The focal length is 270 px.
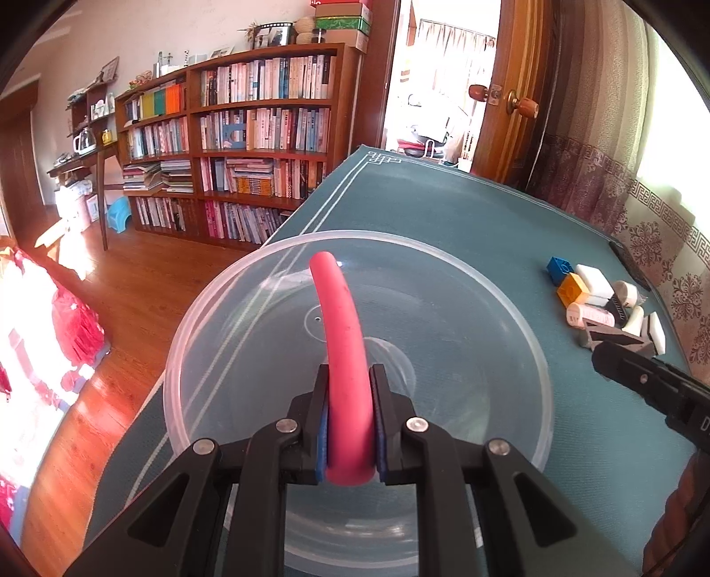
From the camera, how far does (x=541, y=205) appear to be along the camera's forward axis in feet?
1.55

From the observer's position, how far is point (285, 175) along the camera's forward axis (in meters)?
1.16

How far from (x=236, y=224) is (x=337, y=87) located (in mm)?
918

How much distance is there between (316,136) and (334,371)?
1179 millimetres

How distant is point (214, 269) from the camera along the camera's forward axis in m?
1.30

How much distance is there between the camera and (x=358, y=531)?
94 mm

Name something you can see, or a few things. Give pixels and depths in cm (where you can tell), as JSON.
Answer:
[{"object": "clear bowl", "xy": [178, 355]}, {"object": "pink tube", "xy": [344, 355], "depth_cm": 10.3}]

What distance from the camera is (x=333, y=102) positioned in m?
0.83

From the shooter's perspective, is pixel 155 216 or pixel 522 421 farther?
pixel 155 216

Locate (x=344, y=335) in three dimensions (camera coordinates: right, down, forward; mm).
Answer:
(-2, 13, 110)

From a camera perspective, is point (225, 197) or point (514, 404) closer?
point (514, 404)

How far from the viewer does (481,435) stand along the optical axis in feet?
0.45

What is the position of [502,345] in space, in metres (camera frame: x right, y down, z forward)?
(0.108, 0.030, 0.168)

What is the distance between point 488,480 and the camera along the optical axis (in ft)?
0.18

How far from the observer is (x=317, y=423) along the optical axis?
0.263ft

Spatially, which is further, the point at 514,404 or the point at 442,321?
the point at 442,321

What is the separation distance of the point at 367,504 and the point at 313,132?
1.23 metres

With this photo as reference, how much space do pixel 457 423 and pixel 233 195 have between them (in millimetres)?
1463
